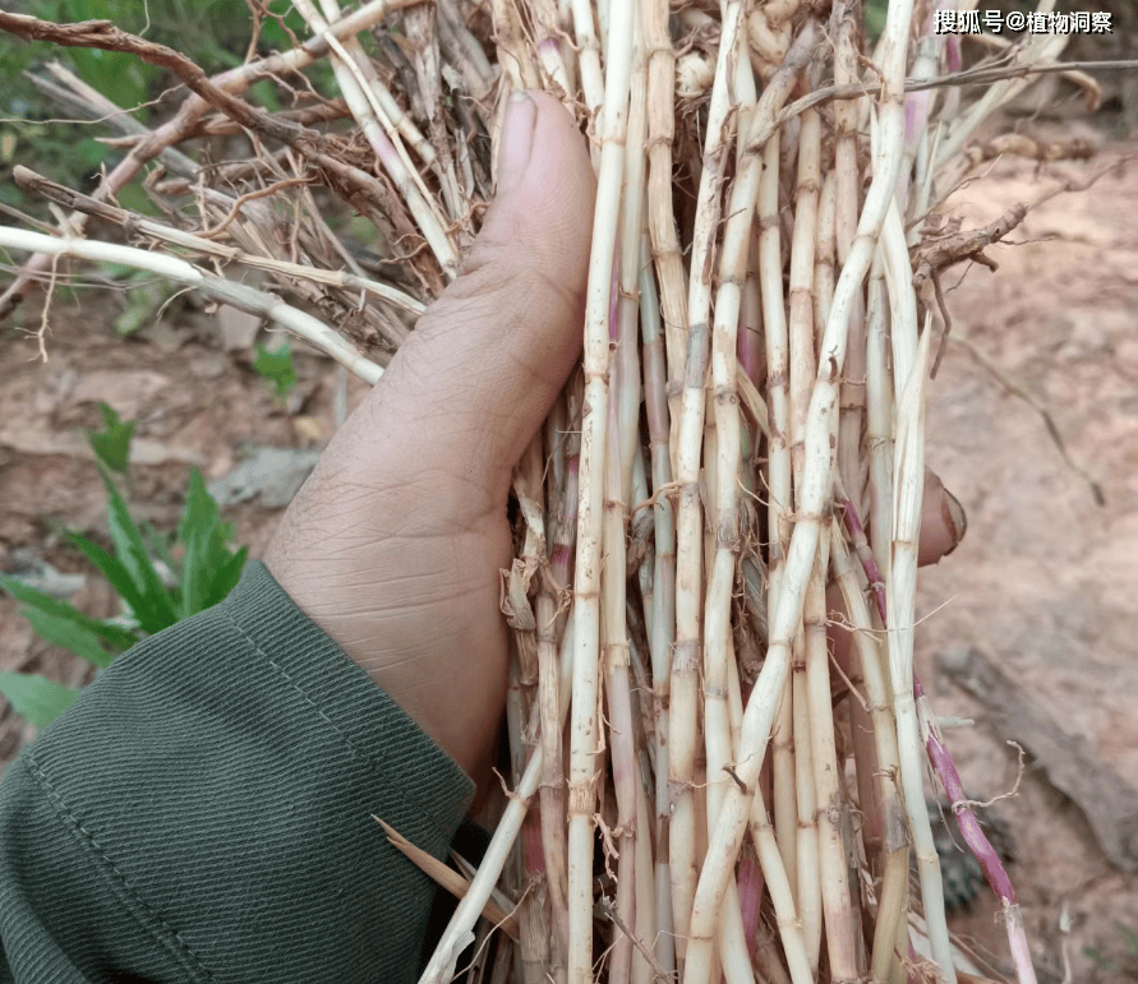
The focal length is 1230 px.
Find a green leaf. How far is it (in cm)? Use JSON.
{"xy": [137, 558], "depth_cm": 41.3}
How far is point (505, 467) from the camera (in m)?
0.256
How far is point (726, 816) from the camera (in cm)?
21.6
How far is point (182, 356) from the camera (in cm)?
58.1
